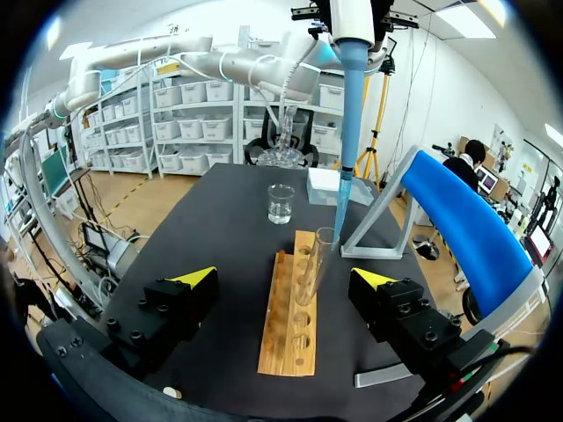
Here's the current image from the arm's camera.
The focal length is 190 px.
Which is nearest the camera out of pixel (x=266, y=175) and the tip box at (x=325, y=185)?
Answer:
tip box at (x=325, y=185)
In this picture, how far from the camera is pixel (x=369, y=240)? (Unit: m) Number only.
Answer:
0.441
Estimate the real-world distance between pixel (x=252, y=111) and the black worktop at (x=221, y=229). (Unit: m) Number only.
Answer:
1.761
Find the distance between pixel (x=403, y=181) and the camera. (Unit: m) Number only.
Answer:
0.269
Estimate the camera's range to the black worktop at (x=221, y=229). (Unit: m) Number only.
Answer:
0.437
